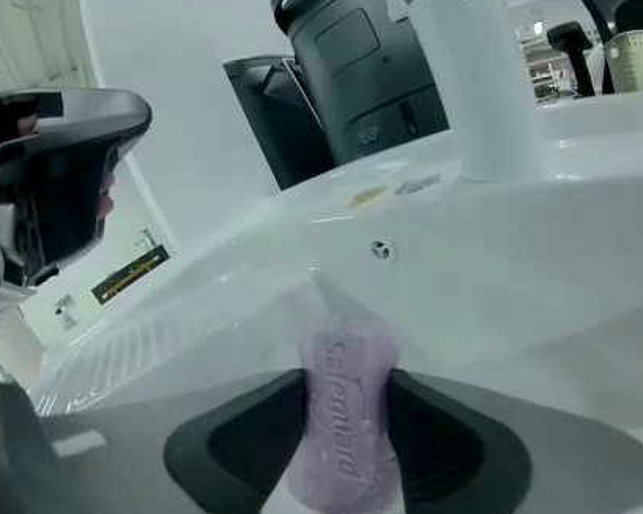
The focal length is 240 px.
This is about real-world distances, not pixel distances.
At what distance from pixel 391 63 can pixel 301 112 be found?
19.00 inches

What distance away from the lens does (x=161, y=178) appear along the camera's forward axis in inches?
14.27

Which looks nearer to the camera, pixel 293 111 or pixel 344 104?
pixel 344 104

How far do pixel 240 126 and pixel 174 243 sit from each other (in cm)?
25.7

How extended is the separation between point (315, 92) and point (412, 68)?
0.908ft

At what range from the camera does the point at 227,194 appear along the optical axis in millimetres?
434

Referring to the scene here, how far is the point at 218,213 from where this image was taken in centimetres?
42.5

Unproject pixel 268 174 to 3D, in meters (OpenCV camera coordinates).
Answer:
(-0.112, -0.171, 0.483)

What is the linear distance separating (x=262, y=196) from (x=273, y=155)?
1.329 ft

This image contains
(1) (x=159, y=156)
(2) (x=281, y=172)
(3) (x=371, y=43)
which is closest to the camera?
(1) (x=159, y=156)

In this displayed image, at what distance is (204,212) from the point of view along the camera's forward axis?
0.410 meters

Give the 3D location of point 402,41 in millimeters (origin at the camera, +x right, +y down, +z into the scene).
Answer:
(161, -473, 395)

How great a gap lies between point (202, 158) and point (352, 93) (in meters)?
0.387

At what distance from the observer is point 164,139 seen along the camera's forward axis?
35.9cm

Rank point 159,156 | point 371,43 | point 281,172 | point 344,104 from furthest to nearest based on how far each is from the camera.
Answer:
1. point 281,172
2. point 344,104
3. point 371,43
4. point 159,156

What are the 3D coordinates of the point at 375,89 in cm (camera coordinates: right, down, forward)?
(11.8, -39.8, 48.5)

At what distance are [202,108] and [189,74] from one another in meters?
0.076

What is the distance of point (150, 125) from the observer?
341 mm

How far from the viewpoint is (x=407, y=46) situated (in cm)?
39.6

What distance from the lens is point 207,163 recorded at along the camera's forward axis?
0.408 m

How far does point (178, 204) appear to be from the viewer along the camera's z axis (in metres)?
0.382

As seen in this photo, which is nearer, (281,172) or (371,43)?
(371,43)
